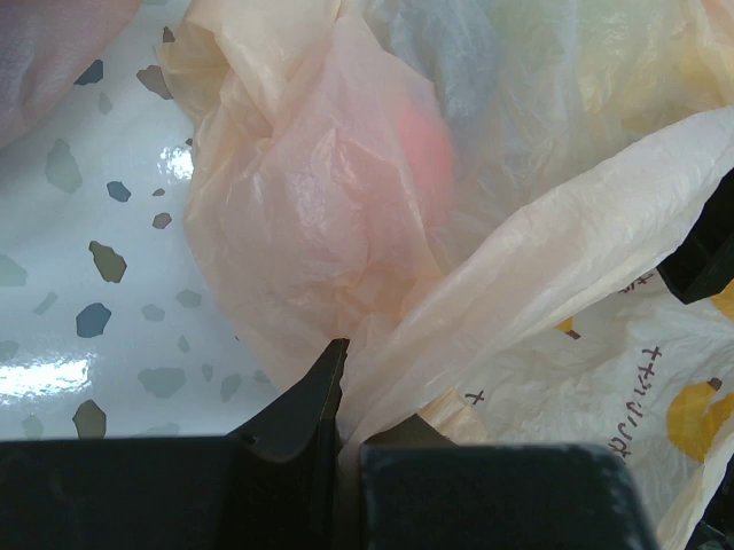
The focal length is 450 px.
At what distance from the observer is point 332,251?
165 mm

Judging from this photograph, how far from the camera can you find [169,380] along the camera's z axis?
204 mm

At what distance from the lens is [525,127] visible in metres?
0.23

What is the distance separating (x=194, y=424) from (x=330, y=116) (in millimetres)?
153

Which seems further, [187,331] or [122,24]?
[187,331]

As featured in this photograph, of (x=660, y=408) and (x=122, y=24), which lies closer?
(x=122, y=24)

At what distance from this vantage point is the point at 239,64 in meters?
0.18

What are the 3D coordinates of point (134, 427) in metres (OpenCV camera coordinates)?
(-0.108, 0.067, 0.199)

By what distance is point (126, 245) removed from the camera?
19.3 cm

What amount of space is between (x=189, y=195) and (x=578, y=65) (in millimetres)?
207

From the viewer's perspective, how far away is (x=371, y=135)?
0.534 feet

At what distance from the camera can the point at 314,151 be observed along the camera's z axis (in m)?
0.16

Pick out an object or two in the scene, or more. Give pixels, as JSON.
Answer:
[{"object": "film", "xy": [321, 206]}]

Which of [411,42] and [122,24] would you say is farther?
[411,42]

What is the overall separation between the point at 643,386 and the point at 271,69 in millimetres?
235

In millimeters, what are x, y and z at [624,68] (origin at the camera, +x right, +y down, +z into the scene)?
(133, -112, 234)

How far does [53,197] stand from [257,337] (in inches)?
3.97

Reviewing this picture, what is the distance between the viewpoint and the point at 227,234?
0.18 meters
